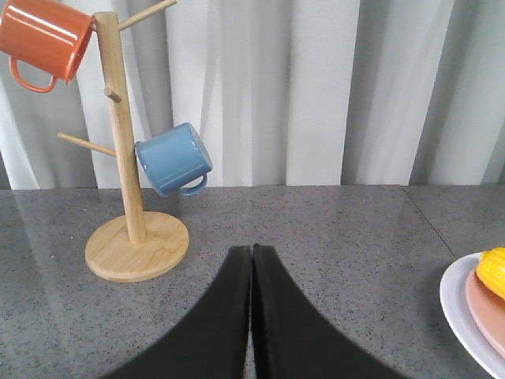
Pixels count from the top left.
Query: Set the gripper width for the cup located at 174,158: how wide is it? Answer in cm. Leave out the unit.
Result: 7.4
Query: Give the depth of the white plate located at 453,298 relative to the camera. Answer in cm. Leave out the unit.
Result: 41.3
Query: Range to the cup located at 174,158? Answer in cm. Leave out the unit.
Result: 44.5
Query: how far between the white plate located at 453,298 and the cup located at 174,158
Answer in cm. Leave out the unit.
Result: 33.7
